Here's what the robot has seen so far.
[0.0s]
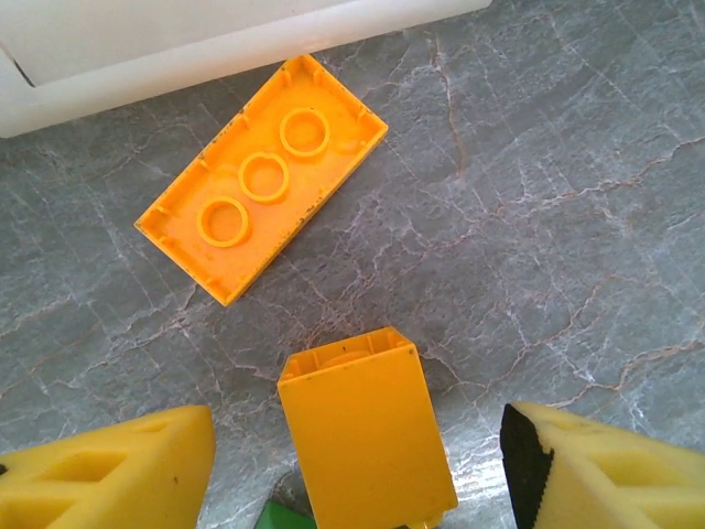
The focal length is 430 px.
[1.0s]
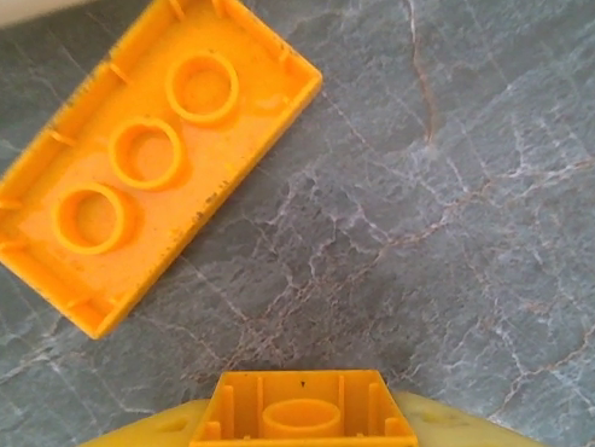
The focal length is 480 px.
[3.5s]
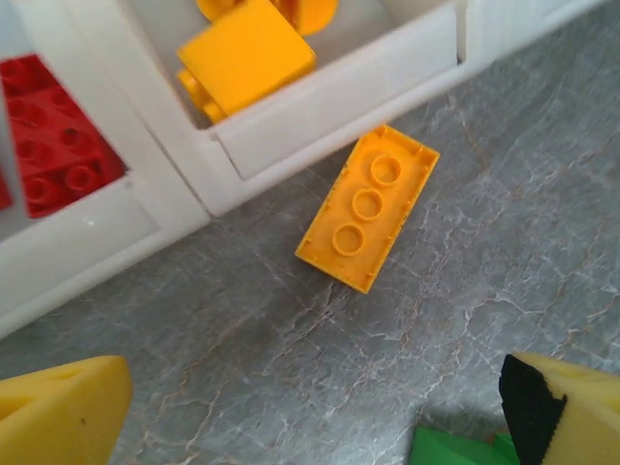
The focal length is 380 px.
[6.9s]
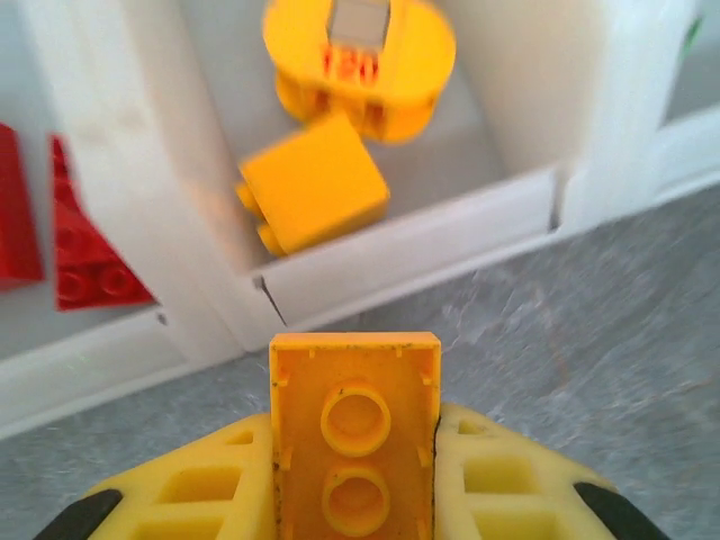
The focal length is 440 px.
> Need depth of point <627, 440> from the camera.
Approximately 16.4 cm.
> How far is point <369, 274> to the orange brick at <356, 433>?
Approximately 5.9 cm.
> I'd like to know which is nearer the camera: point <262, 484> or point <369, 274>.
Point <262, 484>.
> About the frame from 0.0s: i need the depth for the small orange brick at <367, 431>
Approximately 9.4 cm.
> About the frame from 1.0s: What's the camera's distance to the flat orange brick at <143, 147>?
Approximately 9.0 cm.
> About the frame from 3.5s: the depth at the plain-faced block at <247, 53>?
Approximately 13.4 cm.
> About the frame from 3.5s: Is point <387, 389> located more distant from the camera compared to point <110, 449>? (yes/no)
Yes.
